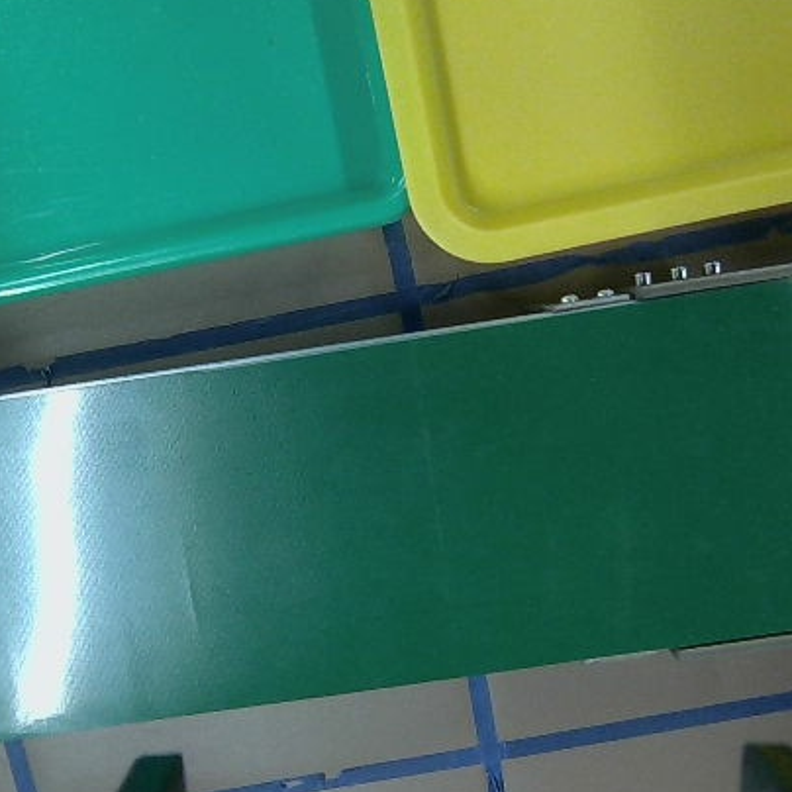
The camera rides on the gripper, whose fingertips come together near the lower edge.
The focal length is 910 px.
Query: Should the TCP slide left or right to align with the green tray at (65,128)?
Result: Left.
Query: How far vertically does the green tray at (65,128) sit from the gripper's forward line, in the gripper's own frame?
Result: 17.3 centimetres up.
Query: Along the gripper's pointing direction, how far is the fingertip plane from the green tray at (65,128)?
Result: Approximately 28.6 centimetres.
